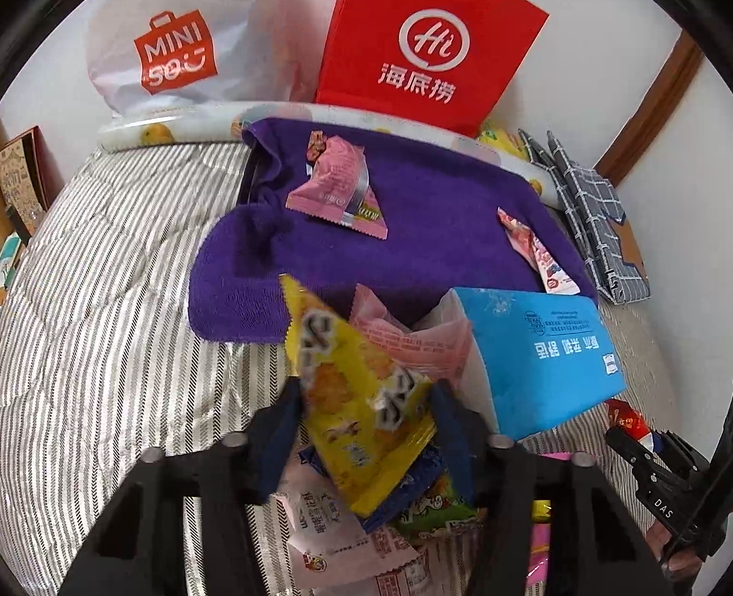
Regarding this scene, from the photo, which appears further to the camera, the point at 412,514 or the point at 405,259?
the point at 405,259

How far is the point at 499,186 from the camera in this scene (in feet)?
1.079

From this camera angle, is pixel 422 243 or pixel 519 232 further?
pixel 519 232

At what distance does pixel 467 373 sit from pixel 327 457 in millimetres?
75

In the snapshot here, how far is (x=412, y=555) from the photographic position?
8.9cm

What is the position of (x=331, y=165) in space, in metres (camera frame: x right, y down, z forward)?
(-0.024, -0.091, 0.185)

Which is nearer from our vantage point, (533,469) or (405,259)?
(533,469)

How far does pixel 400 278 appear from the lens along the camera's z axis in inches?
8.21

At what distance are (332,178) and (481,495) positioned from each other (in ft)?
0.618

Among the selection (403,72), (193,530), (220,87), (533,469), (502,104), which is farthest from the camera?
(502,104)

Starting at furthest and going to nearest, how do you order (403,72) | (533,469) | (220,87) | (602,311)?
(602,311)
(403,72)
(220,87)
(533,469)

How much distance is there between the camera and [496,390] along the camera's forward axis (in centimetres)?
11.9

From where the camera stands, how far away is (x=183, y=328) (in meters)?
0.151

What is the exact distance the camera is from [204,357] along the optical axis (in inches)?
5.72

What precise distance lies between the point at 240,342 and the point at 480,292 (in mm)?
136

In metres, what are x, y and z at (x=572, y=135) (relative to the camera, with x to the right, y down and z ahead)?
(0.448, -0.363, 0.448)

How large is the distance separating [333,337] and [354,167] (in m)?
0.134

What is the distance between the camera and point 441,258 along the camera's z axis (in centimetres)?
23.4

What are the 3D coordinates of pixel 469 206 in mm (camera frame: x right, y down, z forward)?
(111, -100, 293)

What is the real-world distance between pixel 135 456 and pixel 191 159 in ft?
0.869

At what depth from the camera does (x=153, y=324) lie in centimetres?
14.4

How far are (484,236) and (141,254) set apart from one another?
0.998 ft

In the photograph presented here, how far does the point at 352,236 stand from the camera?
0.218 metres
